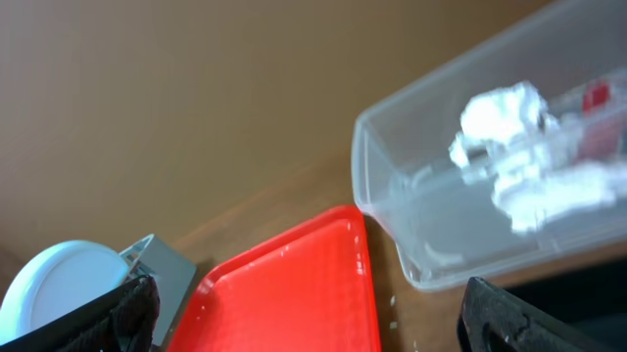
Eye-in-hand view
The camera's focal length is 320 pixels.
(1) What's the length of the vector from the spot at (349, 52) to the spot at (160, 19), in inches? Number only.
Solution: 12.6
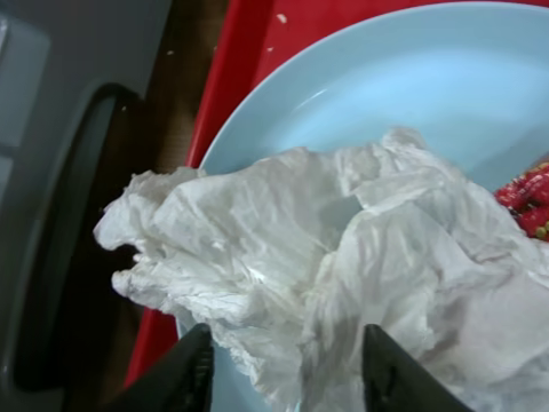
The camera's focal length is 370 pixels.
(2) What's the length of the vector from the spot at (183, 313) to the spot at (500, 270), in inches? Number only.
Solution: 3.9
